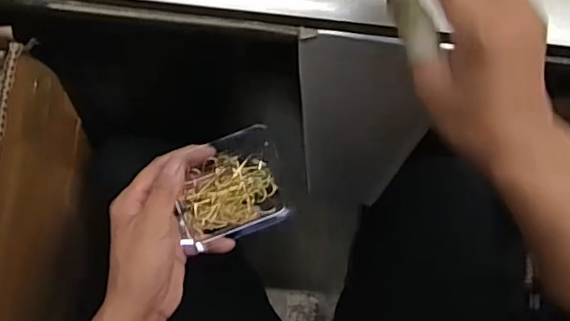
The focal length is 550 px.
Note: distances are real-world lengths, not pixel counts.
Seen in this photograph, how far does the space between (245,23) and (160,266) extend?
18.2cm

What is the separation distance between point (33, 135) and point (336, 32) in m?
0.251

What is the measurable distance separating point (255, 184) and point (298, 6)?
0.435ft

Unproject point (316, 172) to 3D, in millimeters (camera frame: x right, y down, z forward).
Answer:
(26, 11, 484)

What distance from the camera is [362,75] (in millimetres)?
425

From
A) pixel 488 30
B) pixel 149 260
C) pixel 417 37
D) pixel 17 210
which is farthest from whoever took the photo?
pixel 17 210

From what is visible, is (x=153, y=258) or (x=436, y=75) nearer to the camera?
(x=436, y=75)

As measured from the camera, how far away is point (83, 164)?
1.819 ft

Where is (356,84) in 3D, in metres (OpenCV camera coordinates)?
(0.053, -0.057, 0.431)

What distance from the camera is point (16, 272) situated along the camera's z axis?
43.2 cm

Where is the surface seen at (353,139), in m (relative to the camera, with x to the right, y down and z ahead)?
(0.055, -0.017, 0.463)

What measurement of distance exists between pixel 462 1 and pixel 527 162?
94 mm

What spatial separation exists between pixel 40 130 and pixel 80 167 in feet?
0.346

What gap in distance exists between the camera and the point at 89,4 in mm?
392

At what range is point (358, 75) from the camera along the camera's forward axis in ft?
1.394

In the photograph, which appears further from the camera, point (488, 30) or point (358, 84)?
point (358, 84)

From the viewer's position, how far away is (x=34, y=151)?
17.25 inches

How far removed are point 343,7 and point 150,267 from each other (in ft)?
0.732

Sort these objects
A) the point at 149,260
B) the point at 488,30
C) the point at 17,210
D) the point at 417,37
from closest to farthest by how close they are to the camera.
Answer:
the point at 488,30 → the point at 417,37 → the point at 149,260 → the point at 17,210

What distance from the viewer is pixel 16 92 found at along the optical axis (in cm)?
39.9

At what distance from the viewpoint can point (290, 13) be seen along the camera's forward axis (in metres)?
0.393

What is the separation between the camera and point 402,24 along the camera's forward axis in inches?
12.60

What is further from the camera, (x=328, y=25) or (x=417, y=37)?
(x=328, y=25)
